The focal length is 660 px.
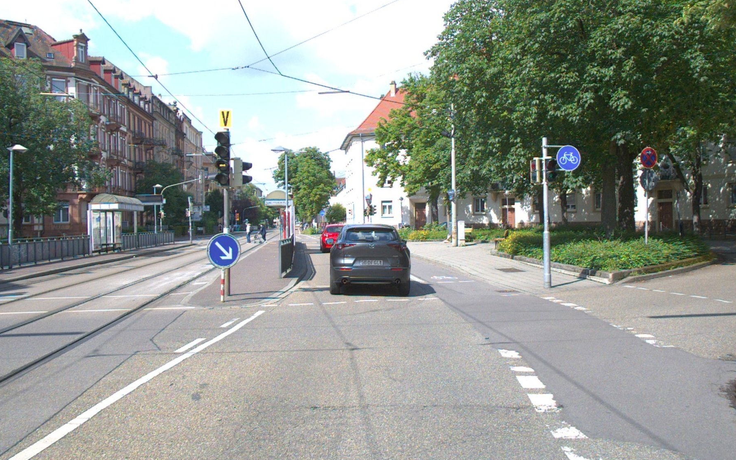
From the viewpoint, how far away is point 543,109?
67.7 feet

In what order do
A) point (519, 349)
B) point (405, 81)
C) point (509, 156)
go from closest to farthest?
point (519, 349), point (509, 156), point (405, 81)

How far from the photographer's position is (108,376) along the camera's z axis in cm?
676

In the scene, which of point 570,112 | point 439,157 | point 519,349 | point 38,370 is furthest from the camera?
point 439,157

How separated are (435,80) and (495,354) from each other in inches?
615

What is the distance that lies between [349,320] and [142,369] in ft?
13.5

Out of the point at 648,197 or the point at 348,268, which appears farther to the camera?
the point at 648,197

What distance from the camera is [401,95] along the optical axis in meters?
72.6

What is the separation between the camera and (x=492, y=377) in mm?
6676

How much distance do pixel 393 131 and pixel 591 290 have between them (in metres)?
46.8

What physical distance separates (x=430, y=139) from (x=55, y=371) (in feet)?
147

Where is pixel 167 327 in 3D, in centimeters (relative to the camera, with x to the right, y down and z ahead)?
(-302, 141, 1001)

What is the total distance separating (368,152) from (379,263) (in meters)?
49.5

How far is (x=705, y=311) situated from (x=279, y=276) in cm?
1081

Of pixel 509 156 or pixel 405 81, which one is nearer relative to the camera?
pixel 509 156

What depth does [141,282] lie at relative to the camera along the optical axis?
1866 cm

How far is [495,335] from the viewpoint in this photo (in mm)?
9013

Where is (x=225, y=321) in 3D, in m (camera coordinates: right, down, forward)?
(-2.29, 1.40, 10.68)

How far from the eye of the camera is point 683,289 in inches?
555

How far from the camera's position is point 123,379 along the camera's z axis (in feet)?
21.7

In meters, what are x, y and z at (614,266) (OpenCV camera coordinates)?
(6.48, 0.92, 17.36)

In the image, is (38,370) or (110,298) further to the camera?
(110,298)

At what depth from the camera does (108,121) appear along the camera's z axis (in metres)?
72.3
